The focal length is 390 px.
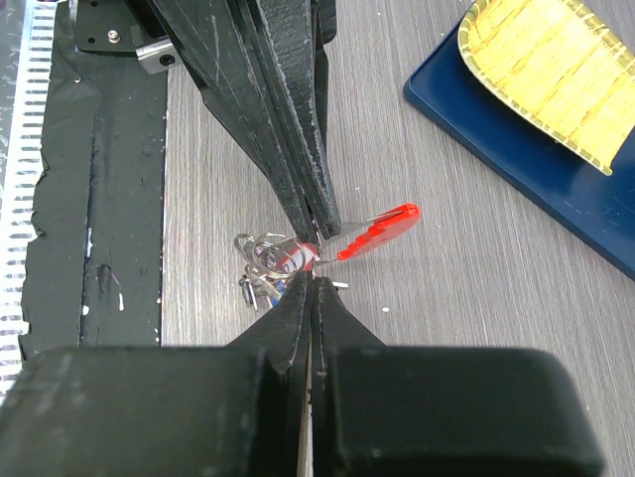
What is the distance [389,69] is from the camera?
399 mm

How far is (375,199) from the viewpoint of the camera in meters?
0.36

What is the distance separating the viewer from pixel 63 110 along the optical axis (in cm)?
33.9

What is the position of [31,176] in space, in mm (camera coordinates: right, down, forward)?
(-242, -52, 323)

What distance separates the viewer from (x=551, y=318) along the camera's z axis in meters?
0.36

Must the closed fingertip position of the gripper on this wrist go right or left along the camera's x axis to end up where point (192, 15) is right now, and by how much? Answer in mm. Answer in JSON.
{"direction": "left", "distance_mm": 29}

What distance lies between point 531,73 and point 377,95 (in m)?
0.17

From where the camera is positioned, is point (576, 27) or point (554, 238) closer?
point (554, 238)

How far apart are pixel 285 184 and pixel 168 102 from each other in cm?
28.9

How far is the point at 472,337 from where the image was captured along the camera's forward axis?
0.35m

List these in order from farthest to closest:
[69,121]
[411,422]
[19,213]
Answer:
[69,121] > [19,213] > [411,422]

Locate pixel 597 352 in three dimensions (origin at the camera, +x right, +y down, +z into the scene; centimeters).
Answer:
(26.1, 10.7, 36.0)

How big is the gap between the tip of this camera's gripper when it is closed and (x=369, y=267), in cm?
20.5

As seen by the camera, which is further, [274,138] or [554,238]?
[554,238]

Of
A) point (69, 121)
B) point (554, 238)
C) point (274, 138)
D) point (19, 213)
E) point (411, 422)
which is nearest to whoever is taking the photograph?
point (411, 422)

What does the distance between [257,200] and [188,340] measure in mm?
132

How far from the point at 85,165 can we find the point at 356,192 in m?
0.24

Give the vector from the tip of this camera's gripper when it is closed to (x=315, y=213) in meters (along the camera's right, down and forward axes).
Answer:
(0.001, -0.026, -0.021)

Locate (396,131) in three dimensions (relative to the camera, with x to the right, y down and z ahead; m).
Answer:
(0.076, -0.105, 0.384)

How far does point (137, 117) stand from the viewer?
349 mm

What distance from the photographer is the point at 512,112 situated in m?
0.41

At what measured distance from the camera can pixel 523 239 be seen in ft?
1.23

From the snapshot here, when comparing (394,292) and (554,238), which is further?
(554,238)

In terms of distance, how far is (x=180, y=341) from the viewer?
312mm

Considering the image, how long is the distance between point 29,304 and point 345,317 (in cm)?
30.9

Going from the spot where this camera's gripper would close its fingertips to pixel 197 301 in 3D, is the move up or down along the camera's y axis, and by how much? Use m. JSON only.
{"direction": "down", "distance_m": 0.035}

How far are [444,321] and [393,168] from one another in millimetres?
150
